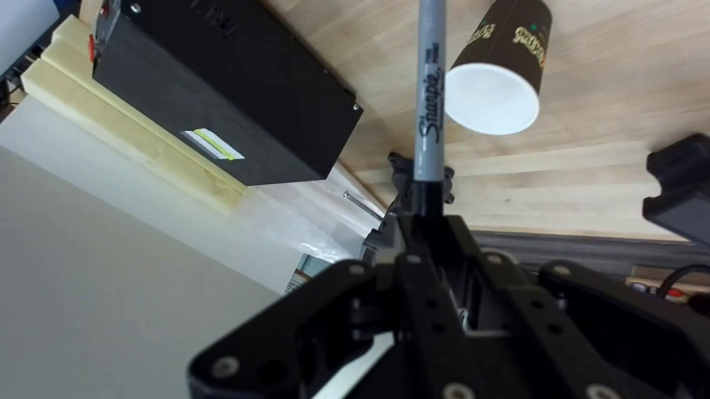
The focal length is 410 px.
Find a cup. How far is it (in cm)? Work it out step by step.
Position in the image: (494, 75)
Edge pixels: (456, 59), (542, 71)
Size in the image = √((542 − 456)² + (71 − 59)²) = 87 px
Actual size ≈ 7.2 cm
Depth = focal length × actual size / size in the image = 410 × 7.2 / 87 = 33.9 cm
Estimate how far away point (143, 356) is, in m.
1.059
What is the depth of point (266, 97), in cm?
52.4
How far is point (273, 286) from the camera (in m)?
1.250
